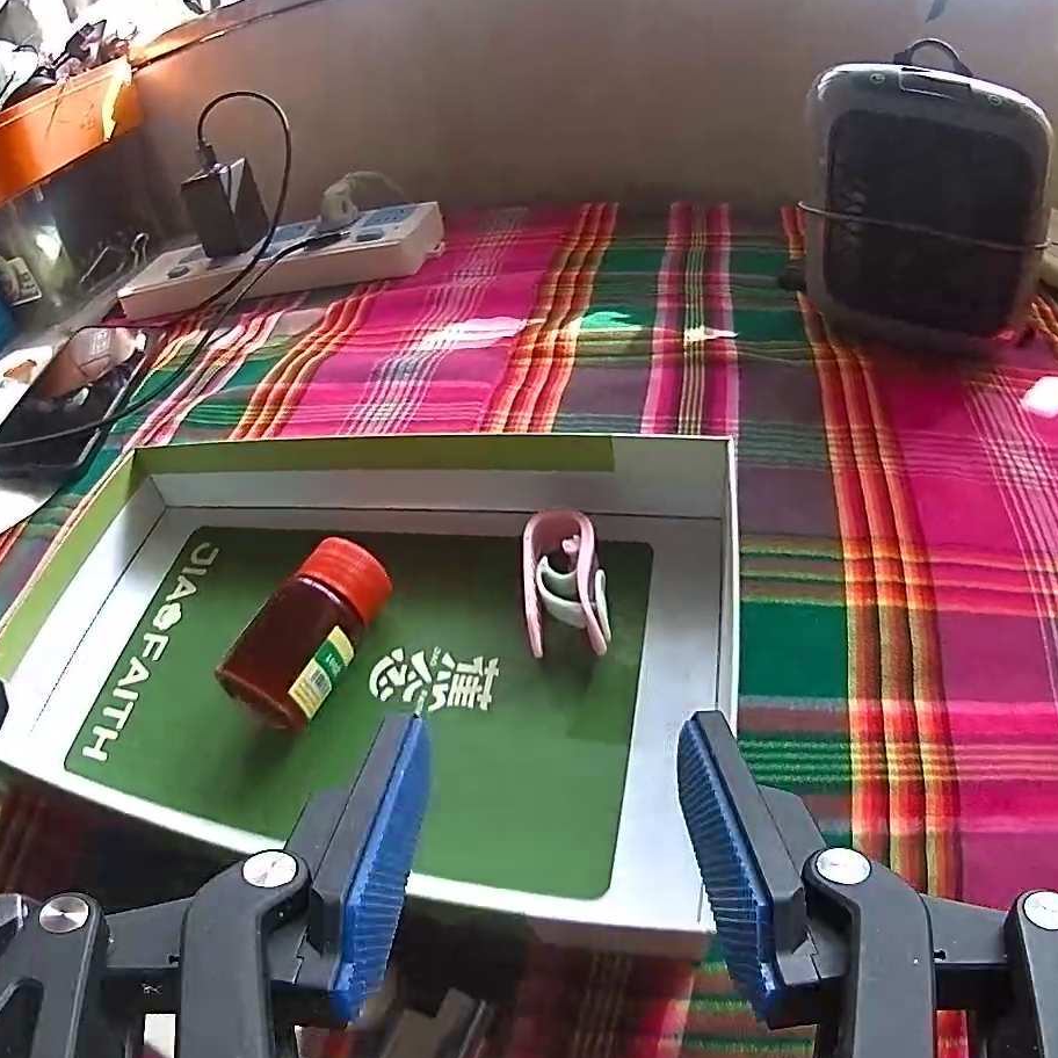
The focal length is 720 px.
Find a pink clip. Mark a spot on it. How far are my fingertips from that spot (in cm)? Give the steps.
Where the fingertips would meet: pixel (553, 749), depth ≈ 12.9 cm
Pink clip: pixel (567, 598), depth ≈ 21.0 cm
Ahead = object depth - fingertip depth = 21.0 - 12.9 = 8.1 cm
Right of the fingertips ≈ 0.5 cm
Down from the fingertips ≈ -2.3 cm
Total distance = √(ahead² + right² + down²) = √(8.1² + 0.5² + (-2.3)²) = 8.4 cm
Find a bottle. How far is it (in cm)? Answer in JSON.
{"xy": [297, 645], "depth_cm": 19.4}
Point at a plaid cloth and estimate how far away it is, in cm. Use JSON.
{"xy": [1031, 651], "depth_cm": 18.6}
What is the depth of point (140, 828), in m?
0.154
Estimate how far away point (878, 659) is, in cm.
19.5
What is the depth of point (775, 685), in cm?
19.5
